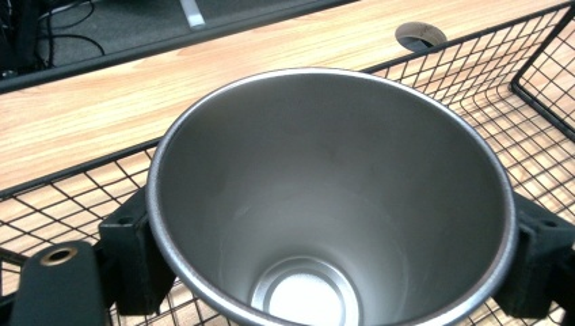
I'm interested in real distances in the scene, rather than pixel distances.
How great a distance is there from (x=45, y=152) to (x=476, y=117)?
1.081 feet

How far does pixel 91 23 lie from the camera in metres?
1.331

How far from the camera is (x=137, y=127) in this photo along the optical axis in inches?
8.92

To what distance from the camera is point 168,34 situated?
4.249 feet

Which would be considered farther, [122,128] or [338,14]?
[338,14]

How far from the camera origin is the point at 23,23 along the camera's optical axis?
3.724ft

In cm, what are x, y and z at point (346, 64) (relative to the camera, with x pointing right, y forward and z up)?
(5.3, 26.4, 8.9)

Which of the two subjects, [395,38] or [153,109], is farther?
[395,38]

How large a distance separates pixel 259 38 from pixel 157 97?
0.362 ft

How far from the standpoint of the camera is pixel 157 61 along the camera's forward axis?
0.868 ft

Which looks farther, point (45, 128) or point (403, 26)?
point (403, 26)

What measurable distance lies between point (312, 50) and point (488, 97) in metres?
0.156

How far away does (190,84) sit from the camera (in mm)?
250

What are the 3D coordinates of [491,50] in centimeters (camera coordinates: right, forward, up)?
(19.4, 27.7, 10.7)

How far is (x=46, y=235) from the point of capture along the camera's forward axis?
181 mm

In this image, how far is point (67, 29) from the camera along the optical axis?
1305 millimetres

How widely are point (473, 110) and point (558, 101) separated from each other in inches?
2.98
